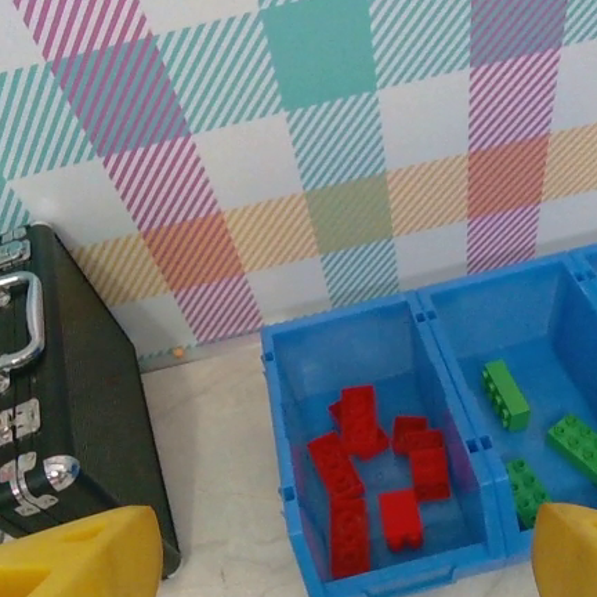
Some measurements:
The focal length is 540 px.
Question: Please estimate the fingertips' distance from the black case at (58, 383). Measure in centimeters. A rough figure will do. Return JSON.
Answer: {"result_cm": 34}

